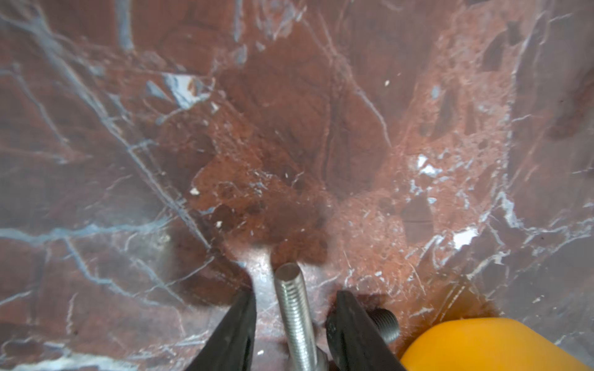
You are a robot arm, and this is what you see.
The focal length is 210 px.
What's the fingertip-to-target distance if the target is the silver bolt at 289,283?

Around 1.3 centimeters, I'd say.

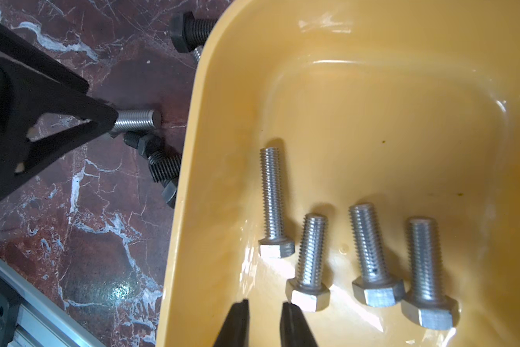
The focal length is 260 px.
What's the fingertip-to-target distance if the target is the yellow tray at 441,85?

Around 14.1 centimeters, I'd say.

